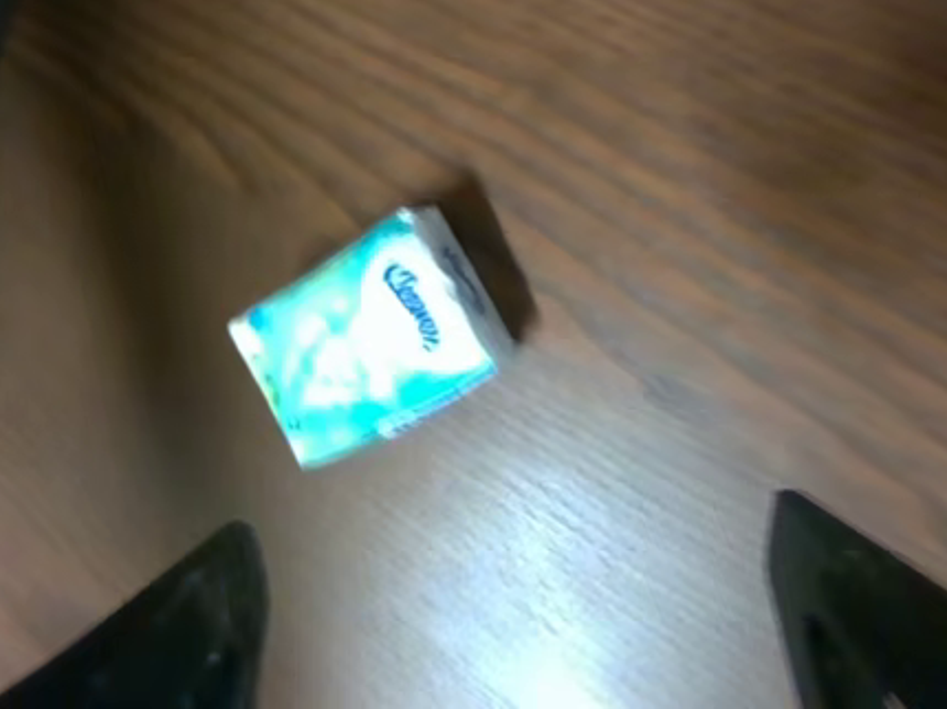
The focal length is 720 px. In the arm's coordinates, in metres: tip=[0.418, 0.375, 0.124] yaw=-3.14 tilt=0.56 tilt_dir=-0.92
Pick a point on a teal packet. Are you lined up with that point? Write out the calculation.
Teal packet: at (377, 337)
Spot straight below the gripper: (648, 431)
Error right in the picture ~ -0.073 m
Error up in the picture ~ 0.027 m
Picture right, in the arm's axes = (cos(yaw), sin(yaw)) = (cos(-3.14), sin(-3.14)) = (-1.000, -0.002)
Picture up, in the arm's axes = (-sin(yaw), cos(yaw)) = (0.002, -1.000)
Move = error right * picture right + error up * picture up = -0.073 * (-1.000, -0.002) + 0.027 * (0.002, -1.000) = (0.073, -0.027) m
New position = tip + move = (0.418, 0.375) + (0.073, -0.027) = (0.491, 0.348) m
Distance to move = sqrt(0.073**2 + (-0.027)**2) = 0.078 m
Lined up (within 0.02 m)? 0.078 >= 0.02, so no
